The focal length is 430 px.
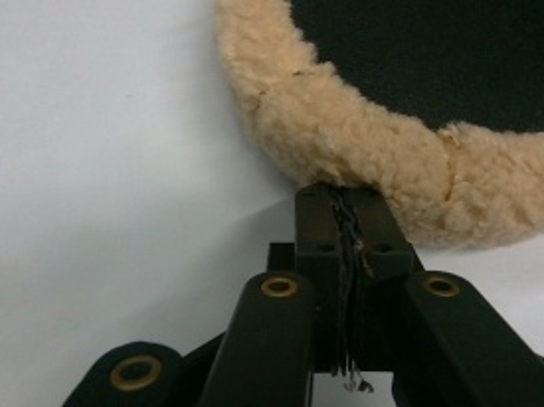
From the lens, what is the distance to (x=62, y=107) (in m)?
0.129

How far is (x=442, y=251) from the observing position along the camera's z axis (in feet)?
0.337

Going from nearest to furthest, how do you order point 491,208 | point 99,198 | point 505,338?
point 505,338, point 491,208, point 99,198

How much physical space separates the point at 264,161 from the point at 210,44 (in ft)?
0.175

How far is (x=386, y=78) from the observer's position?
0.401ft

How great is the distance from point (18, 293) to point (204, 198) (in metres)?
0.050

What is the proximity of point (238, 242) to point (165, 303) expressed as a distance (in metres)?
0.024

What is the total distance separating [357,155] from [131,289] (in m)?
0.064

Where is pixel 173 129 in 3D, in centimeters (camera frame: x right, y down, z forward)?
(-2.9, -2.2, 12.7)

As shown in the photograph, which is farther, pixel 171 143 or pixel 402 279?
pixel 171 143

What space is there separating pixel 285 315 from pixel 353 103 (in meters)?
0.061

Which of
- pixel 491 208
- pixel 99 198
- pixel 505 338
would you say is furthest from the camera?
pixel 99 198

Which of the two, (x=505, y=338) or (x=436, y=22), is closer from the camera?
(x=505, y=338)

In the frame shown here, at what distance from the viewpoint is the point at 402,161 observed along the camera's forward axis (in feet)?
0.329

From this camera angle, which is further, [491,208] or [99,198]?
[99,198]

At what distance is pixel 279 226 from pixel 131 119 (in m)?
0.058

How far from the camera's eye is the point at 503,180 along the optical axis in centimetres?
9.9

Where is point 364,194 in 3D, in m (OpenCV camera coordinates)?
(0.021, -0.002, 0.098)

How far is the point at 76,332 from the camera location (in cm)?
10.3

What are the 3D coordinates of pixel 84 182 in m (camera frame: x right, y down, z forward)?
(-0.051, -0.006, 0.119)

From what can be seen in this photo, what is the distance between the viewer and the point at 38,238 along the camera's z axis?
11.2 cm

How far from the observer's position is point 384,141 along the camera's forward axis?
0.101m

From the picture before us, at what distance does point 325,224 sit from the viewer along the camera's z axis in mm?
85
